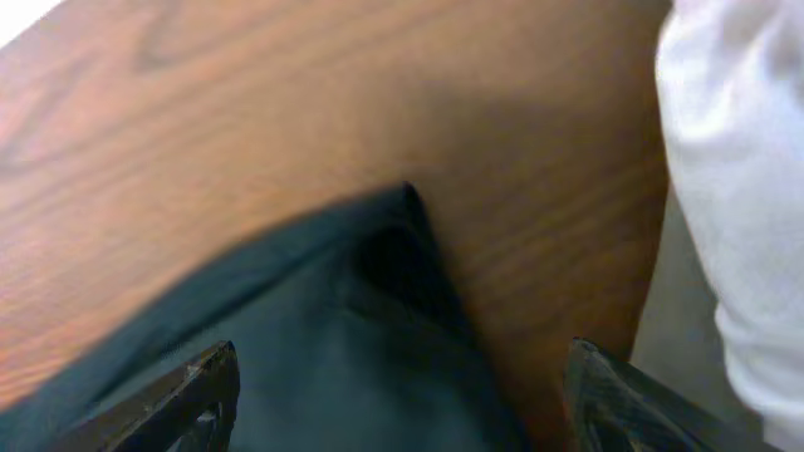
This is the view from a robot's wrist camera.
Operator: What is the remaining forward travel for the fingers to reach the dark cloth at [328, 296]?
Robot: 56 mm
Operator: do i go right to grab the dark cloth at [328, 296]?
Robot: No
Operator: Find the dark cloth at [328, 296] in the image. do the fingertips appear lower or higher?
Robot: Lower
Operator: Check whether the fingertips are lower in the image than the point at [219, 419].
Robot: No
